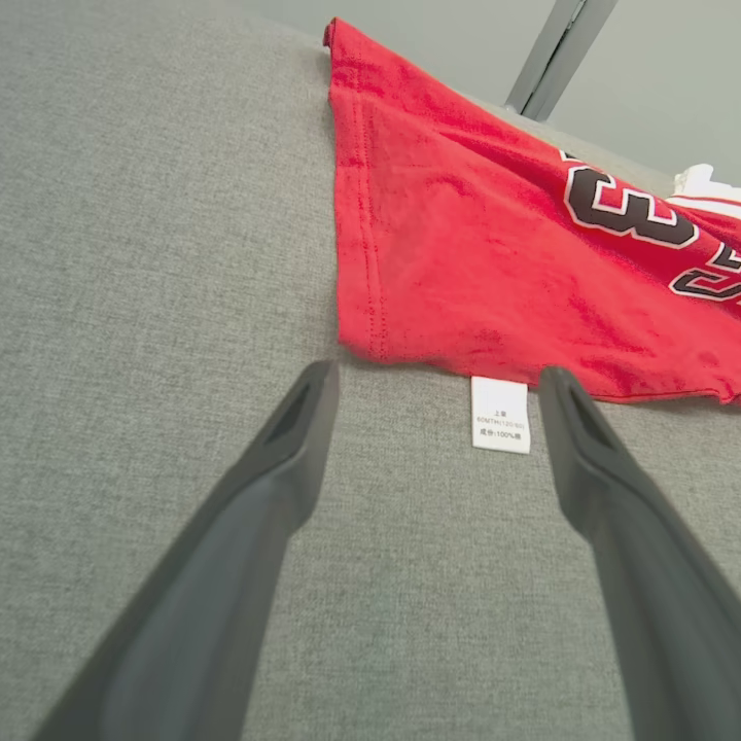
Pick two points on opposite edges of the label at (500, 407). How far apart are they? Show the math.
Actual size: about 3.0 cm
Endpoints: (500, 380), (500, 451)
Apparent size = 451 - 380 = 71 px
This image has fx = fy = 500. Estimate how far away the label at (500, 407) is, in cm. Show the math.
Depth = focal length * actual size / apparent size = 500 * 3.0 / 71 = 21.1 cm
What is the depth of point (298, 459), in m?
0.083
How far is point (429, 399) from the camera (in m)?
0.201
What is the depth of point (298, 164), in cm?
25.3
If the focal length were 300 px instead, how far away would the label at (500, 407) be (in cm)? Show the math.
Depth = focal length * actual size / apparent size = 300 * 3.0 / 71 = 12.7 cm
